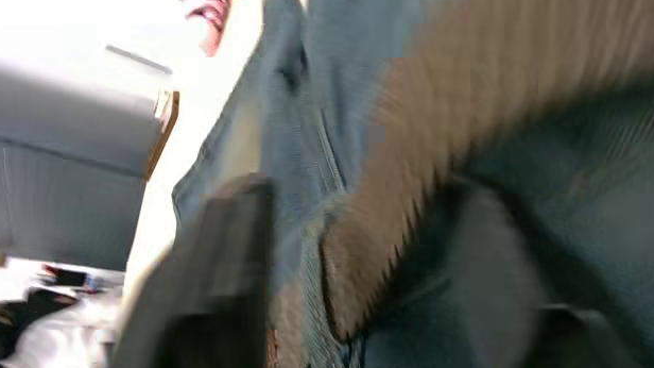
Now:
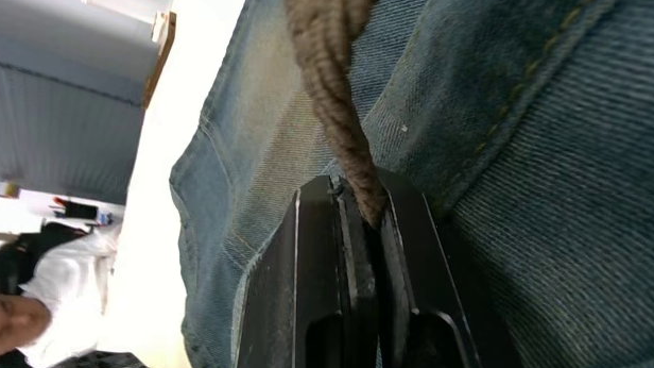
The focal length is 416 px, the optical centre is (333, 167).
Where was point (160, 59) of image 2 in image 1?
[164, 134]
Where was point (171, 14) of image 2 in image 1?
[175, 92]
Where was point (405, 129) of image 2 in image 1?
hidden
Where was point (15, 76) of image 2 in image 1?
[16, 150]
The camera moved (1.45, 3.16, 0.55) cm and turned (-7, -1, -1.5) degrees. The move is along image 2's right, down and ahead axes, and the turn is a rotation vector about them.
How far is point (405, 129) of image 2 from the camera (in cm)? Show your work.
In image 1: hidden, so can't triangulate
Depth ≈ 10.8 cm
